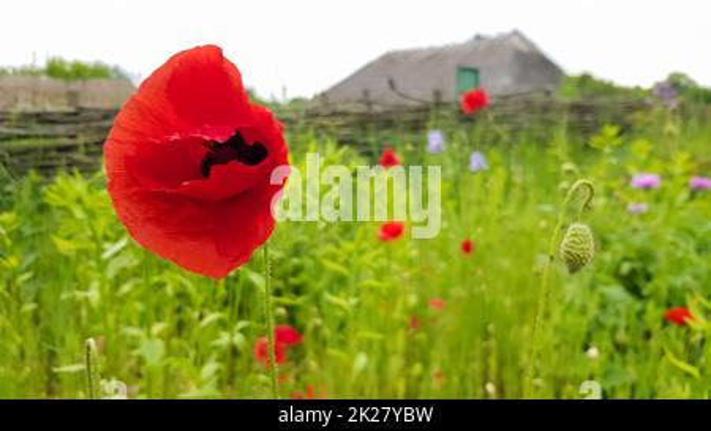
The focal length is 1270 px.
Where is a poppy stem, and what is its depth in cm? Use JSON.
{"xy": [547, 275], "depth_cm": 80.7}
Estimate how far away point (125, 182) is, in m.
0.721
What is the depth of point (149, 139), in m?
0.722
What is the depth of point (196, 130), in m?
0.733
